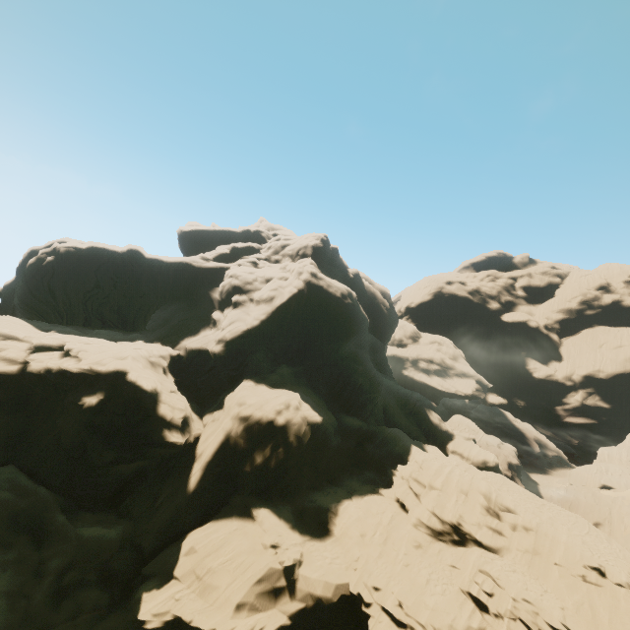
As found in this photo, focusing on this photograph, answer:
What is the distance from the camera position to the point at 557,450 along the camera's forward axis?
77875 millimetres

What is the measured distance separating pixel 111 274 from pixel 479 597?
49997mm

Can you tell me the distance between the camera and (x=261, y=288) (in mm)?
43938

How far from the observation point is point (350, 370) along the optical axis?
42.3 m

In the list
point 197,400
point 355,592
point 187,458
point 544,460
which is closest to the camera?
point 355,592

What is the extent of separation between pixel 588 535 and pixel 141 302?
56.9 m

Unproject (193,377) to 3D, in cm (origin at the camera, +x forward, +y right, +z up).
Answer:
(3369, -1300, -668)

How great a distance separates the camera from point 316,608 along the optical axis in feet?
59.3

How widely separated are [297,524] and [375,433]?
54.7 ft

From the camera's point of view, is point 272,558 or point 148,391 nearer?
point 272,558

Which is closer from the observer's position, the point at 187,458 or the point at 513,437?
the point at 187,458

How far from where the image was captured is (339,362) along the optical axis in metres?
42.9

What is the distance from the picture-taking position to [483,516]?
23.3 meters

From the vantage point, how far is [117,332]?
126 ft

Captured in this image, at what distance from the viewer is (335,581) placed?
1892 cm

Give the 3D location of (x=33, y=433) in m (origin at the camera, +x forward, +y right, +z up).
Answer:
(24.48, -21.84, -9.22)

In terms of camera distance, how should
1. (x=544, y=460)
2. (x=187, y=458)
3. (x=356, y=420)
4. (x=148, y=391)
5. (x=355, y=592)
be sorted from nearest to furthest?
(x=355, y=592) < (x=148, y=391) < (x=187, y=458) < (x=356, y=420) < (x=544, y=460)

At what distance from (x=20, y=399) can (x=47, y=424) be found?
331 cm

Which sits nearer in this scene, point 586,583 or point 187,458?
point 586,583

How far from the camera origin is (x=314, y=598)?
18234 millimetres

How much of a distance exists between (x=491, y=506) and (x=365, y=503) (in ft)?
31.4

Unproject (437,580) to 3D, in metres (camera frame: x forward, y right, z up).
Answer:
(18.88, 7.34, -15.90)

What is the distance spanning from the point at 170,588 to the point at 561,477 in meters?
81.0
